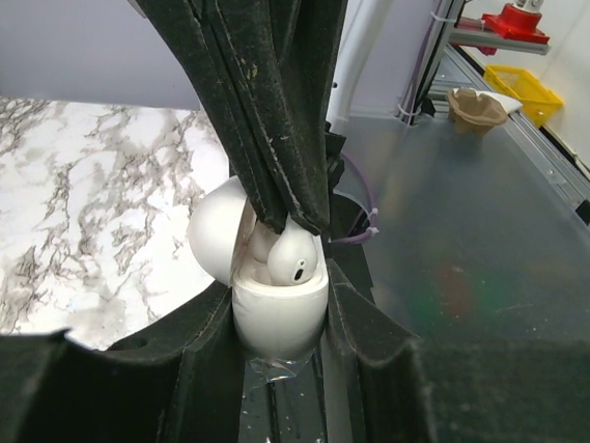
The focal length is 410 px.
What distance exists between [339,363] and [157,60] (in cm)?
67.7

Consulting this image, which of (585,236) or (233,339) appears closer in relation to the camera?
(233,339)

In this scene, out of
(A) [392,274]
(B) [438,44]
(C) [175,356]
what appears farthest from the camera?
(B) [438,44]

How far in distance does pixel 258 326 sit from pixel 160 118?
606mm

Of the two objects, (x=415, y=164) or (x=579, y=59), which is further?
(x=579, y=59)

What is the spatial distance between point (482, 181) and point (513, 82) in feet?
7.674

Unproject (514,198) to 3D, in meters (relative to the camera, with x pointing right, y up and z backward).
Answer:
(0.348, 0.036, -0.632)

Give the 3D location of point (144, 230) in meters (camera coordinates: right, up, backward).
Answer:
(-0.174, -0.011, -0.471)

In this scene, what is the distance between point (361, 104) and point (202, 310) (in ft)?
2.304

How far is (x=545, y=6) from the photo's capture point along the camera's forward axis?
2.433 meters

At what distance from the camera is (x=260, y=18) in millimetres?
76

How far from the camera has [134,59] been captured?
2.108 feet

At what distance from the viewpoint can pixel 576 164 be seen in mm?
2247

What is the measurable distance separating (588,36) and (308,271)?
9.288ft

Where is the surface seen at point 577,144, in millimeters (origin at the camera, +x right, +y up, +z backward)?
(1607, 437, -2258)

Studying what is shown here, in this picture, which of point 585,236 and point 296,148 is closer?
point 296,148

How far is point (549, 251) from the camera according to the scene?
0.556 m

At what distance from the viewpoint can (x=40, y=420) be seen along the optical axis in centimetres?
3.4

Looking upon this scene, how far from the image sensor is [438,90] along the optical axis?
86.4cm

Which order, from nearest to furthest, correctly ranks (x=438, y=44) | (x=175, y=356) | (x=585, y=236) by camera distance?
1. (x=175, y=356)
2. (x=585, y=236)
3. (x=438, y=44)

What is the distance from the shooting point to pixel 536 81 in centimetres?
246.8

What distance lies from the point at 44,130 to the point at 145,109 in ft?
0.481

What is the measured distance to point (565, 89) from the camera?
7.604 feet
